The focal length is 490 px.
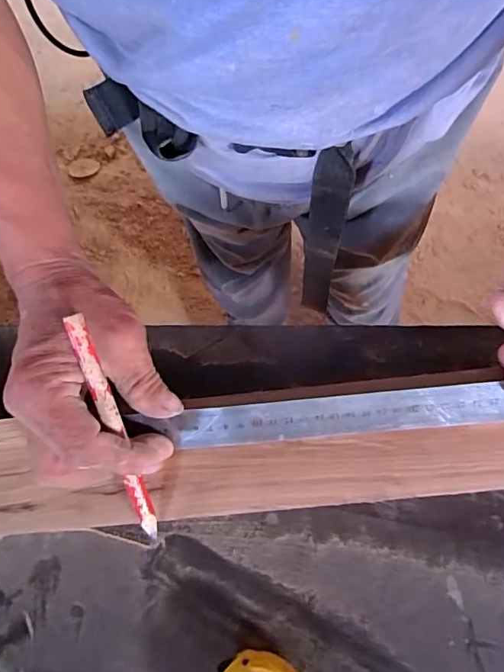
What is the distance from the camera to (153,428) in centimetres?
32.5

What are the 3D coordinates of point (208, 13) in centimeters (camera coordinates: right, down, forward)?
(-1.9, -14.3, 21.4)

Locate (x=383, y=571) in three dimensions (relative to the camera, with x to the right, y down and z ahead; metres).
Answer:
(0.098, 0.174, 0.360)

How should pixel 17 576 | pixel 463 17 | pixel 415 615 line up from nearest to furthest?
pixel 463 17 → pixel 415 615 → pixel 17 576

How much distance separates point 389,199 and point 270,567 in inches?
14.45

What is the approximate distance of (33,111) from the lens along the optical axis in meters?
0.320

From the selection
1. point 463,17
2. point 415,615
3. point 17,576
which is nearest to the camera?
point 463,17

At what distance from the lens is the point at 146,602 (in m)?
0.376

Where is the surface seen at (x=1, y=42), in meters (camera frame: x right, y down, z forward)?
(-0.155, -0.182, 0.307)

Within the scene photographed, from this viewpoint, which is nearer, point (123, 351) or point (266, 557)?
point (123, 351)

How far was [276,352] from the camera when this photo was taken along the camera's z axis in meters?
0.430

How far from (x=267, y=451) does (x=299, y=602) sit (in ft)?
0.417

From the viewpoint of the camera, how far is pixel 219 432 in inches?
12.71

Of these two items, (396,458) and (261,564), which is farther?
(261,564)

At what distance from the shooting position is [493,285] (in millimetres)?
1267

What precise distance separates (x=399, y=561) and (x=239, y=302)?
687 mm

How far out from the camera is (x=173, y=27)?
232mm

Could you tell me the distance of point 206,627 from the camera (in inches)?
14.37

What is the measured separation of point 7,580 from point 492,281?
125.9cm

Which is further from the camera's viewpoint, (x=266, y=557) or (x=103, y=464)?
(x=266, y=557)

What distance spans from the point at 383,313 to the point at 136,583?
577 mm

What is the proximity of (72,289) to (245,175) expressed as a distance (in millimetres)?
168

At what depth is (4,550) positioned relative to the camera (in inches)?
15.86
